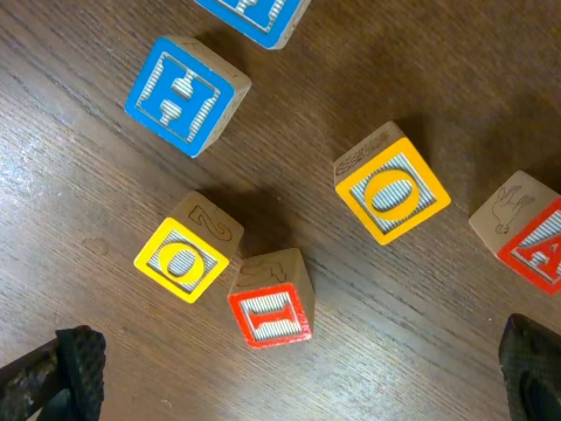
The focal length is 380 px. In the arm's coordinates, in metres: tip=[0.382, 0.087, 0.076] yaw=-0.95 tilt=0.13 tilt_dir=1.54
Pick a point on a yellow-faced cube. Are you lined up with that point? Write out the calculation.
Yellow-faced cube: pixel (389, 188)
Going straight down, the gripper lands at: (308, 217)
Offset right in the picture ≈ 0.030 m
Offset up in the picture ≈ 0.025 m
Picture right, in the arm's axes = (cos(yaw), sin(yaw)) = (cos(-0.95), sin(-0.95)) = (0.582, -0.813)
Picture up, in the arm's axes = (-sin(yaw), cos(yaw)) = (0.813, 0.582)
Move = offset right × picture right + offset up × picture up = 0.030 × (0.582, -0.813) + 0.025 × (0.813, 0.582) = (0.038, -0.010) m
Goal = tip + move = (0.382, 0.087) + (0.038, -0.010) = (0.420, 0.077) m
Distance to move = √(0.038² + (-0.010)²) = 0.039 m
Lined up (within 0.02 m)? 0.039 ≥ 0.02, so no
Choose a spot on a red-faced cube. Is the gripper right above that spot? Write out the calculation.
Red-faced cube: pixel (270, 297)
Going straight down, the gripper lands at: (308, 217)
Offset right in the picture ≈ -0.012 m
Offset up in the picture ≈ -0.024 m
Picture right, in the arm's axes = (cos(yaw), sin(yaw)) = (cos(-0.95), sin(-0.95)) = (0.582, -0.813)
Picture up, in the arm's axes = (-sin(yaw), cos(yaw)) = (0.813, 0.582)
Move = offset right × picture right + offset up × picture up = -0.012 × (0.582, -0.813) + (-0.024) × (0.813, 0.582) = (-0.026, -0.004) m
Goal = tip + move = (0.382, 0.087) + (-0.026, -0.004) = (0.356, 0.083) m
Distance to move = √((-0.026)² + (-0.004)²) = 0.026 m
Lined up (within 0.02 m)? 0.026 ≥ 0.02, so no
